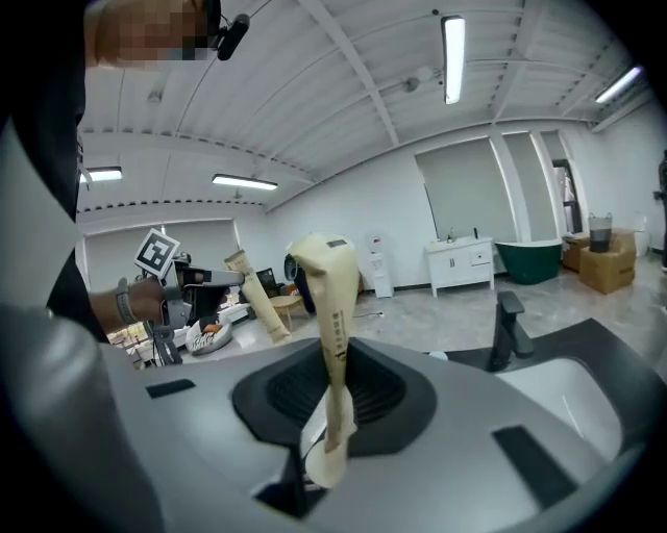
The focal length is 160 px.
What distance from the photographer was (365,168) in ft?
9.563

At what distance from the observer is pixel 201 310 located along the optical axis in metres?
0.232

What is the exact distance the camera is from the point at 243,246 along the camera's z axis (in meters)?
3.875

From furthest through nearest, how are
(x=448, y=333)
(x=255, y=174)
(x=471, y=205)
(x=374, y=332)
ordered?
(x=255, y=174), (x=471, y=205), (x=374, y=332), (x=448, y=333)

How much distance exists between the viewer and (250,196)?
359.1cm

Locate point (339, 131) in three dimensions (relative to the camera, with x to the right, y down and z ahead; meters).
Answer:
(0.011, -2.045, 2.036)

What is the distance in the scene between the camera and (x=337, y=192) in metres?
3.316

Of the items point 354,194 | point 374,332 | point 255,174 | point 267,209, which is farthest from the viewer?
point 267,209

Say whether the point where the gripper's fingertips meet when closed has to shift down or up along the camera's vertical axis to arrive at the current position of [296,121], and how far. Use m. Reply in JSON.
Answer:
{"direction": "up", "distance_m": 1.930}

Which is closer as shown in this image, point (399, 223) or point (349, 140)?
point (349, 140)

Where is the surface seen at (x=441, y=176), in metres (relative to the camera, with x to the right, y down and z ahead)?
(1.847, -1.552, 2.323)

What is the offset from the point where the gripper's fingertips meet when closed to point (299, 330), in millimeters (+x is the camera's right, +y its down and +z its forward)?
(-618, 1043, 2271)

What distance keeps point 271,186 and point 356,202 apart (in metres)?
1.728

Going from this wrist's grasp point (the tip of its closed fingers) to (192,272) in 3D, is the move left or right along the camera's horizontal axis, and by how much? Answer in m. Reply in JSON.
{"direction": "left", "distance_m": 0.238}

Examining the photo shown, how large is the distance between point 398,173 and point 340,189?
4.167 feet

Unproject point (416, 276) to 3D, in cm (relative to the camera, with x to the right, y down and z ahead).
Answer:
(149.1, 26.4, 282.9)

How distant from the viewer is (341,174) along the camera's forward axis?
10.449 feet

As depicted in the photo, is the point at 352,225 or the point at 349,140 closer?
the point at 349,140

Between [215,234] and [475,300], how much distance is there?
17.524ft

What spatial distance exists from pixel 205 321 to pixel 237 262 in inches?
144.29

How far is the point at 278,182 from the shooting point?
3333mm

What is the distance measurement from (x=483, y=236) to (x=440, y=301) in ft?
4.756

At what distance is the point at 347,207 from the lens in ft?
10.707

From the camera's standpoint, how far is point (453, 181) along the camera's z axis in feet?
7.344

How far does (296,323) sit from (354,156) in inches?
133.92

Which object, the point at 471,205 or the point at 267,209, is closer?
the point at 471,205

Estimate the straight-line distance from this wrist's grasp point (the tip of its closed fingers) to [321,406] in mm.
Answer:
1376
